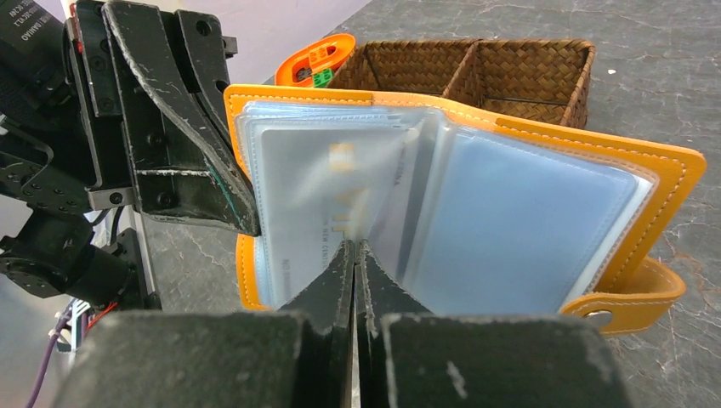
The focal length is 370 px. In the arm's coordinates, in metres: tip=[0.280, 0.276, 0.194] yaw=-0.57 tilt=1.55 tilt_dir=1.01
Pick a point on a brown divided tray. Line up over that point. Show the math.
Brown divided tray: pixel (521, 78)
Going straight down, the gripper lands at: (354, 246)
Error right in the image ≈ 0.128 m
Error up in the image ≈ 0.260 m
Image right, in the arm's axes = (cos(yaw), sin(yaw)) = (cos(-0.57), sin(-0.57)) = (0.842, -0.540)
Image up, in the arm's axes = (-sin(yaw), cos(yaw)) = (0.540, 0.842)
Move = error right * image right + error up * image up = 0.128 * (0.842, -0.540) + 0.260 * (0.540, 0.842) = (0.248, 0.150) m
Goal = tip + move = (0.280, 0.276) + (0.248, 0.150) = (0.528, 0.426) m
Length of the move = sqrt(0.248^2 + 0.150^2) = 0.290 m
Lined up before moving (within 0.02 m)? 0.290 >= 0.02, so no
